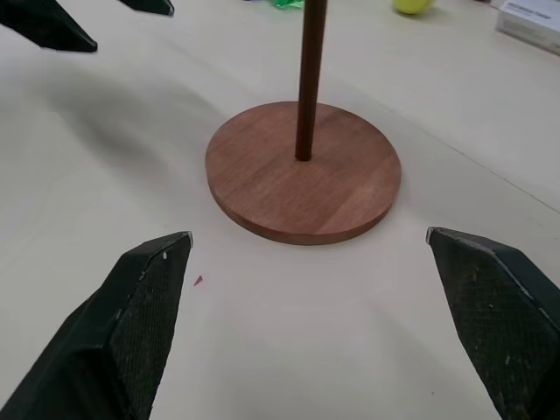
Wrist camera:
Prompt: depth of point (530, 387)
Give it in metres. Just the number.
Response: 0.061

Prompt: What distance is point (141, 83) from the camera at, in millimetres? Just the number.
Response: 326

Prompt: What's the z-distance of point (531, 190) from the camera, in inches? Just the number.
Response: 10.0

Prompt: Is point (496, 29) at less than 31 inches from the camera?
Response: yes

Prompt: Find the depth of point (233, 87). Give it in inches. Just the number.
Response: 12.9

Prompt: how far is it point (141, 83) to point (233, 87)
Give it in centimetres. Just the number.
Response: 8.7

